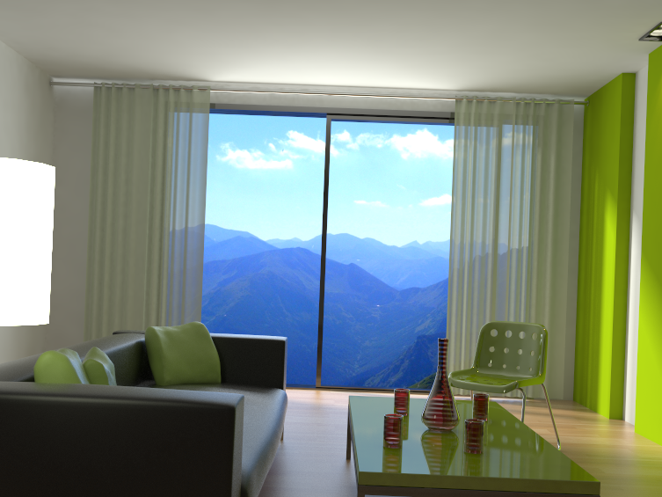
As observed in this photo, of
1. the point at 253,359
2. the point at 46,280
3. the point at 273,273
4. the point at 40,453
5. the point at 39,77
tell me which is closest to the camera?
the point at 46,280

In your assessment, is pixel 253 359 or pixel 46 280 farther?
pixel 253 359

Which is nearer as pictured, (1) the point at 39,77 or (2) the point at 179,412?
(2) the point at 179,412

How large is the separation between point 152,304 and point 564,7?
4035 mm

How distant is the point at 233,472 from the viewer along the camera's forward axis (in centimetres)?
220

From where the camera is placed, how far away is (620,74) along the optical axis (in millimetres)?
6040

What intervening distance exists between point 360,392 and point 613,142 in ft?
9.55

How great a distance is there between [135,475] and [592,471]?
2.89m

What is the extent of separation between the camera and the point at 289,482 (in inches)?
146

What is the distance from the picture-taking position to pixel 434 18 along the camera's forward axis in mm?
4922

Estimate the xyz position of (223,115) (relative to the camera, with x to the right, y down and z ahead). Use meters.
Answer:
(-1.77, -2.18, 12.89)

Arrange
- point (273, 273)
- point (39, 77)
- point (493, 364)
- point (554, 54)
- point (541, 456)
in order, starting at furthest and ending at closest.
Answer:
point (273, 273) > point (39, 77) > point (554, 54) > point (493, 364) > point (541, 456)

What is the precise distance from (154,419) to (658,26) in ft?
13.6

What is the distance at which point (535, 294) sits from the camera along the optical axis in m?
6.69

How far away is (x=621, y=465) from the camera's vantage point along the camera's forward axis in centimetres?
436

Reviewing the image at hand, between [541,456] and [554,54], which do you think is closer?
[541,456]

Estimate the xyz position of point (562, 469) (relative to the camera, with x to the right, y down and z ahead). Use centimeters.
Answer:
(82, 78, 274)

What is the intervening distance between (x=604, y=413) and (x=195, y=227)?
3665mm

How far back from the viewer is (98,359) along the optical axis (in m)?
3.12

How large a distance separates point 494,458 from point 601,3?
9.65ft

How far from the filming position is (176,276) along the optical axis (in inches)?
264

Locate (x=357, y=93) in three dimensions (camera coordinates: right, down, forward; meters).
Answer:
(0.23, -1.33, 6.76)

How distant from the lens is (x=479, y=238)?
671 centimetres
